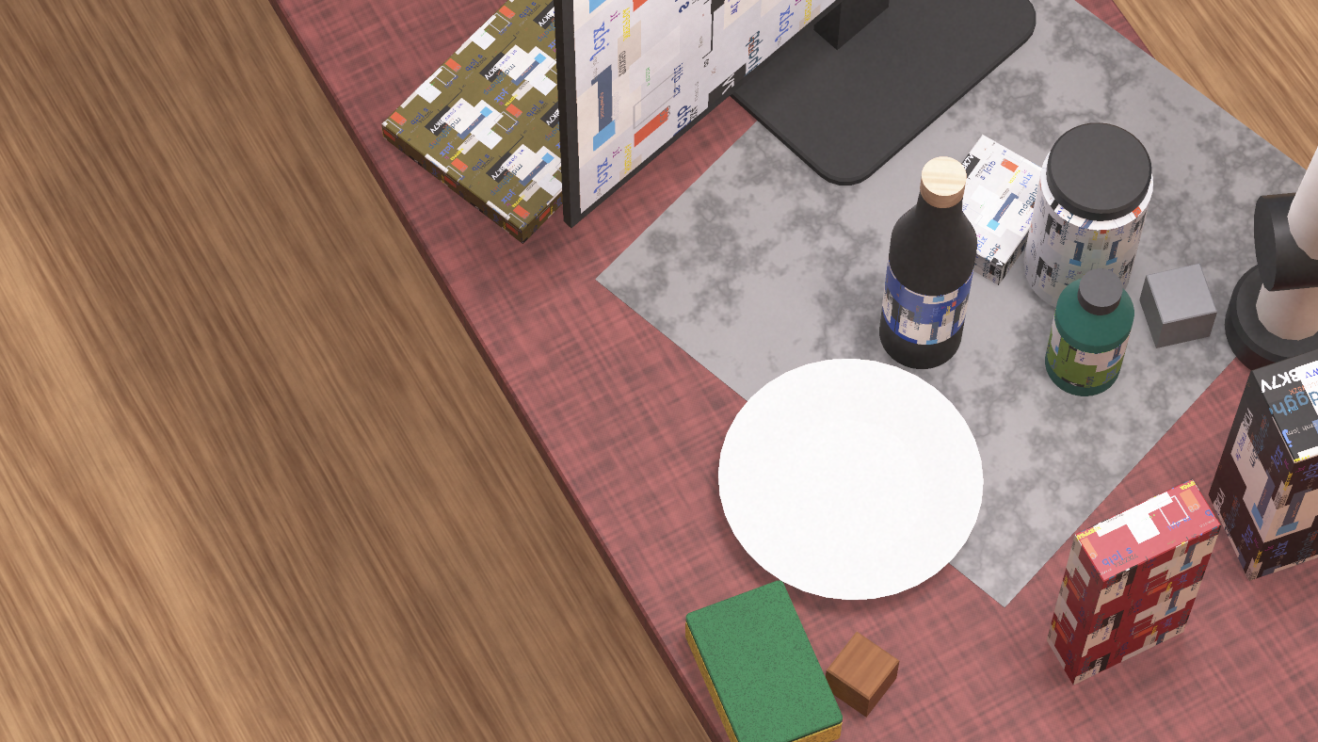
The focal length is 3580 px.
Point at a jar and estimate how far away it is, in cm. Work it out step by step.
Position in the image: (1087, 208)
Edge pixels: (1077, 279), (1108, 123)
Apparent span = √((1108 - 1077)² + (279 - 123)²) = 159 px
Real span ≈ 11.7 cm
Depth = focal length × real span / apparent span = 3580 × 11.7 / 159 = 263.4 cm
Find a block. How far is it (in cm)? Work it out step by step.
Position in the image: (1178, 305)
Edge pixels: (1170, 269), (1186, 341)
Apparent span = √((1186 - 1170)² + (341 - 269)²) = 74 px
Real span ≈ 5.4 cm
Depth = focal length × real span / apparent span = 3580 × 5.4 / 74 = 261.2 cm
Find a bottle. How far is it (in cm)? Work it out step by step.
Position in the image: (1089, 333)
Edge pixels: (1053, 322), (1127, 341)
Apparent span = √((1127 - 1053)² + (341 - 322)²) = 76 px
Real span ≈ 5.3 cm
Depth = focal length × real span / apparent span = 3580 × 5.3 / 76 = 249.7 cm
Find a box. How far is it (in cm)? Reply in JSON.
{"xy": [492, 120], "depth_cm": 264.7}
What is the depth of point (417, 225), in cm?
263.4
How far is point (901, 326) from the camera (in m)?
2.53
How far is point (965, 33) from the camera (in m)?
2.69
